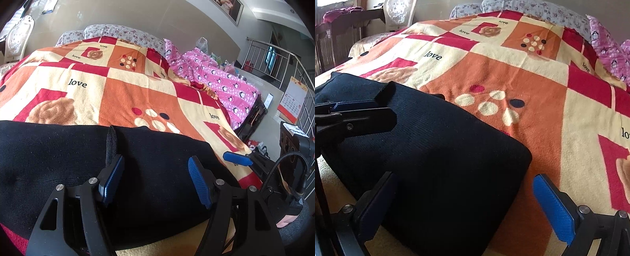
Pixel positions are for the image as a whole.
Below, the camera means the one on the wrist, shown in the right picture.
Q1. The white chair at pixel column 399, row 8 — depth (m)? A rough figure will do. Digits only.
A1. 1.20

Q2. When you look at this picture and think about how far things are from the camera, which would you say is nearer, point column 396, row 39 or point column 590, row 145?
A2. point column 590, row 145

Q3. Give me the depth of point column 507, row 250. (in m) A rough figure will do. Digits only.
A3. 0.09

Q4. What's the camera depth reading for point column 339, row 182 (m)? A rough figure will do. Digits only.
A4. 0.11

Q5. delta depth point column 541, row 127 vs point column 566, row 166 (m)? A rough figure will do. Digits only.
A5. 0.06

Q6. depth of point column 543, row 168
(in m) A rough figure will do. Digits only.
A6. 0.16

